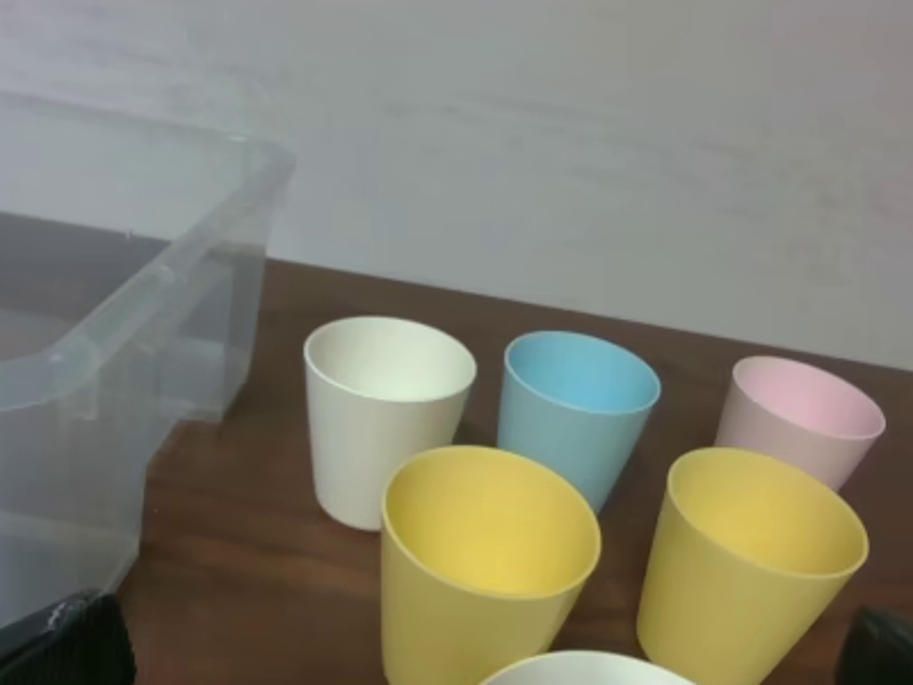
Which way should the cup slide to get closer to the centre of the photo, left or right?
left
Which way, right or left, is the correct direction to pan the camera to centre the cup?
right
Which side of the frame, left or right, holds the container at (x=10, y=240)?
left
